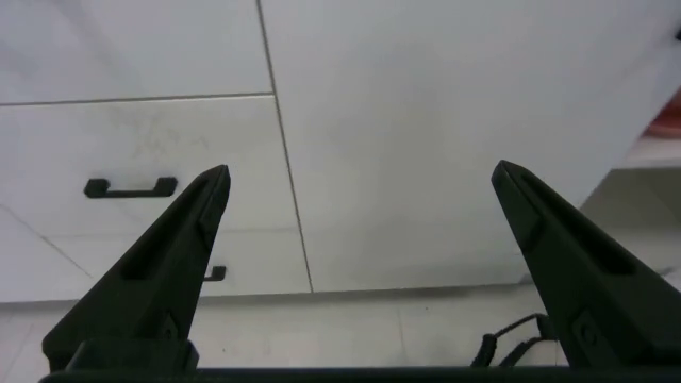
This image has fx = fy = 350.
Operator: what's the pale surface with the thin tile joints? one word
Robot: floor
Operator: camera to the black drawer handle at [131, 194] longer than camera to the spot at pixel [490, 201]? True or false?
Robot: false
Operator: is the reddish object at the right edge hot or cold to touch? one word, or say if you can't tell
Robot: can't tell
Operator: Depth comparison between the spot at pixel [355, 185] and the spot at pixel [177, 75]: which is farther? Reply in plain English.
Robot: The more distant is the spot at pixel [355, 185].
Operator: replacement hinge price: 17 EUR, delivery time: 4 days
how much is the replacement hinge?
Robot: 17 EUR
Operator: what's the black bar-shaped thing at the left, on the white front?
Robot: a black drawer handle
